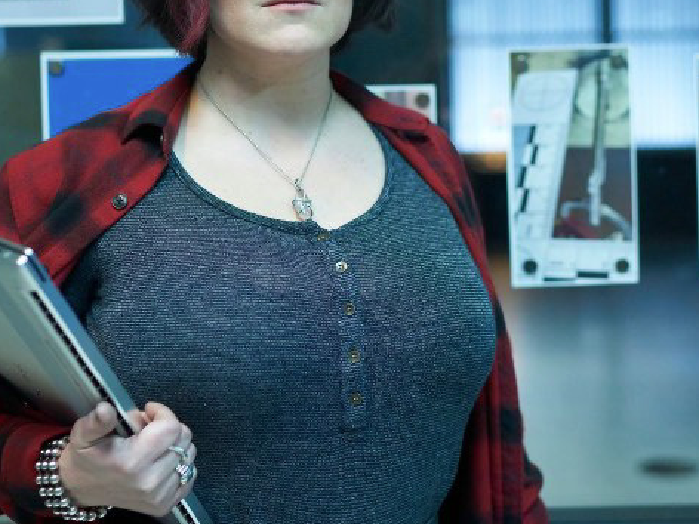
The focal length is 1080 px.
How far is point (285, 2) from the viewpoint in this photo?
112cm

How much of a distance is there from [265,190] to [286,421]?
0.25 metres

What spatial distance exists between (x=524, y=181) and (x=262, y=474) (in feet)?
2.81

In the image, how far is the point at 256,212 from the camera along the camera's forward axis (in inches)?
44.7

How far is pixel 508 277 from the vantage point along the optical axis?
1797mm

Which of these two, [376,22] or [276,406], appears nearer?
[276,406]

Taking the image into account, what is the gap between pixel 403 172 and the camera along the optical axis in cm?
126

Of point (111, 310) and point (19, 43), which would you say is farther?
point (19, 43)

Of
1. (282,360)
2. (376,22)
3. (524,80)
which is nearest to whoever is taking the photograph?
(282,360)

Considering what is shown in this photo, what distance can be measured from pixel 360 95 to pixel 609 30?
618 mm

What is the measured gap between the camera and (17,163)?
46.3 inches

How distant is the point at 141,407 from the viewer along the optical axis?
1.09 metres

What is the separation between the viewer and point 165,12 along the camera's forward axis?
120 centimetres

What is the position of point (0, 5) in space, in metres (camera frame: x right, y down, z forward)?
(-0.57, -0.42, 1.82)

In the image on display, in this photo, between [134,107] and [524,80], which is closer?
[134,107]

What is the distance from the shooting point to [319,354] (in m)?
1.07

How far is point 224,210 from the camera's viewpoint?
1.12 metres

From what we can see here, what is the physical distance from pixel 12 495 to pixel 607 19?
1178mm

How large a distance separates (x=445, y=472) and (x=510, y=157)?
723 millimetres

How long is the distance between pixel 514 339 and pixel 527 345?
2 cm

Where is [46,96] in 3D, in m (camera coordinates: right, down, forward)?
(-0.50, -0.27, 1.84)

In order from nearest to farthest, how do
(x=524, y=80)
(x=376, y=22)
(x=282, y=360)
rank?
1. (x=282, y=360)
2. (x=376, y=22)
3. (x=524, y=80)

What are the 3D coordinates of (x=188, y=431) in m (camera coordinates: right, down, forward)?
(-0.14, 0.15, 0.98)
